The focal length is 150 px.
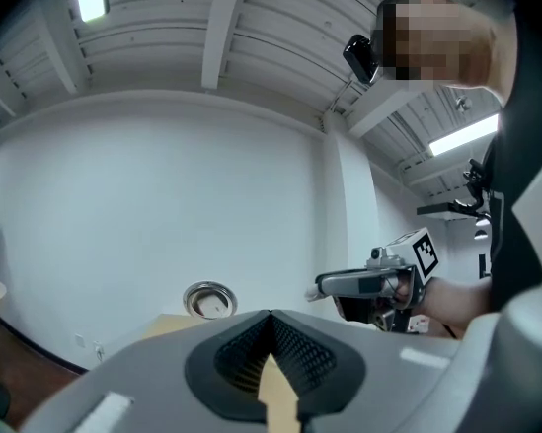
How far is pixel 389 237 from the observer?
5.683ft

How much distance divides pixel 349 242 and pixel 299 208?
0.495 m

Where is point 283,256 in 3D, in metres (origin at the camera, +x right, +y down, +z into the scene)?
(0.101, 0.312, 1.119)

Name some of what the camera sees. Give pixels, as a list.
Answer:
- lid [209, 301]

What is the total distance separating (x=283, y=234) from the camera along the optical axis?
115.9 centimetres

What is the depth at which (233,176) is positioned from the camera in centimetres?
109.8

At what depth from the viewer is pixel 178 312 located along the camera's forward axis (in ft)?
2.494

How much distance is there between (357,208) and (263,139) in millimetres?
1037

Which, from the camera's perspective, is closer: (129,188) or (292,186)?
(129,188)

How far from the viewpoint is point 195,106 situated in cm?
109.8

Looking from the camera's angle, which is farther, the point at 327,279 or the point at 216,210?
the point at 216,210

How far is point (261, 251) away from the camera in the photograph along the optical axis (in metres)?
1.060

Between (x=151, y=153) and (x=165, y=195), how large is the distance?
376mm

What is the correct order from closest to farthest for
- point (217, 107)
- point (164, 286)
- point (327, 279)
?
point (327, 279), point (164, 286), point (217, 107)

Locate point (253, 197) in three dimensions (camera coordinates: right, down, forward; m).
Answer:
(-0.134, -0.144, 1.123)

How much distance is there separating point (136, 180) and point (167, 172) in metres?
0.233

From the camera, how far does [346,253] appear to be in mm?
1094

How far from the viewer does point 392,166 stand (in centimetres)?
208.0
